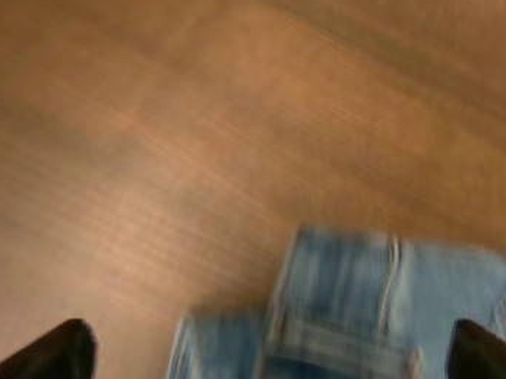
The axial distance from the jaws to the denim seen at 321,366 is 7.4 centimeters.
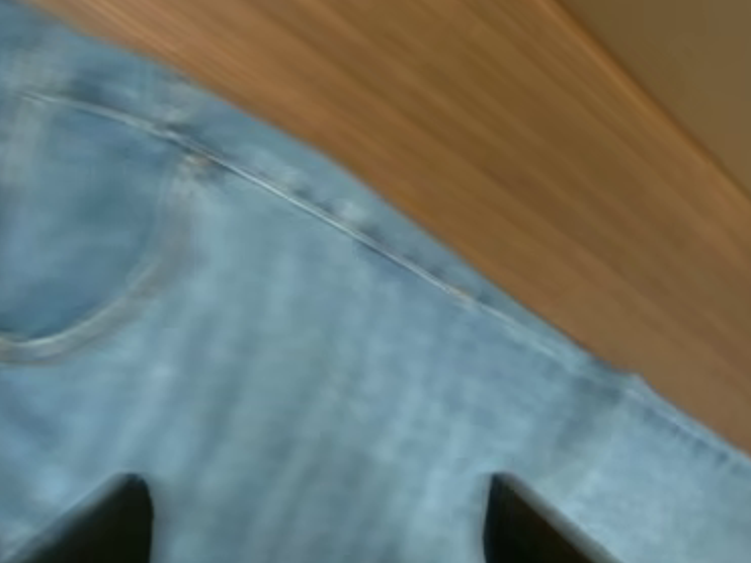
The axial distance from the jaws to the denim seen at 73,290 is 15.2 centimeters.
